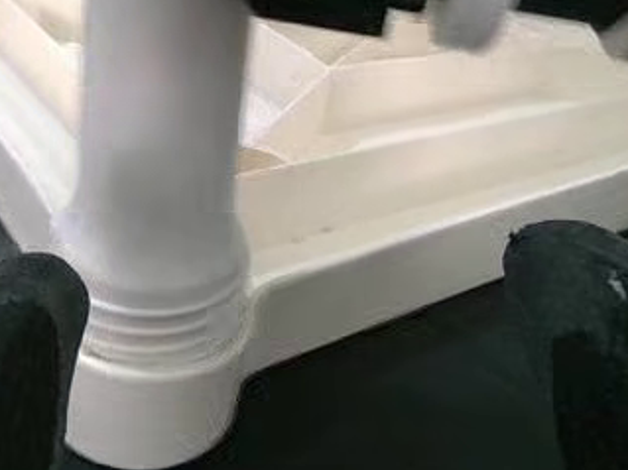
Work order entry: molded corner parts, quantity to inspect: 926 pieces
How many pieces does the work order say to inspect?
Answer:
The work order says to inspect 926 pieces.
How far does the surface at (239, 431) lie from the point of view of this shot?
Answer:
Depth: 9.1 inches.
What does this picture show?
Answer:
A close-up of a glossy off-white object with a rounded, ringed column at one corner and a raised rim around a recessed interior, set against a dark surface with dark gripper fingers at the edges.
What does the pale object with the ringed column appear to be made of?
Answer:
It appears to be made of smooth, molded plastic.
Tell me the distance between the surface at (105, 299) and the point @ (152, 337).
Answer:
Roughly 0.6 inches.
